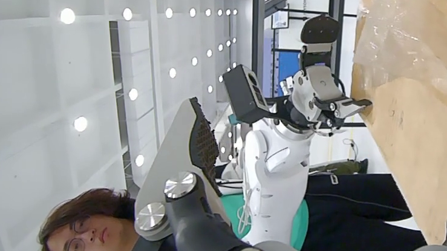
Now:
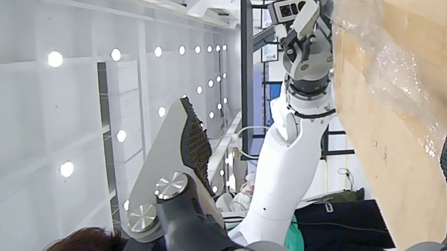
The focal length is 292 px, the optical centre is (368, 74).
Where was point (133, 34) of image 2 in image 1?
out of view
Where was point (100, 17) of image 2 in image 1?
out of view
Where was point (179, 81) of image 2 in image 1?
[189, 43]
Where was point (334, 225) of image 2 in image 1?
[338, 198]
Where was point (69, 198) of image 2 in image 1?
[83, 151]
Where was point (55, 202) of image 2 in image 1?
[69, 155]
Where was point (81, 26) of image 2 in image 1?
out of view
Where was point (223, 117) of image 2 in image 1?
hidden
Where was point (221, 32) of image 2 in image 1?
out of view
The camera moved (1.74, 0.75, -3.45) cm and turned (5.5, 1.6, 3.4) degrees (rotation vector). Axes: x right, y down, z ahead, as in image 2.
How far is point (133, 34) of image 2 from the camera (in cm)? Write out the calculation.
Match in image 1: out of view, so can't triangulate
Estimated depth ≈ 486.3 cm
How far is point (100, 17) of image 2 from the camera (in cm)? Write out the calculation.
Match in image 1: out of view, so can't triangulate
Estimated depth ≈ 414.0 cm
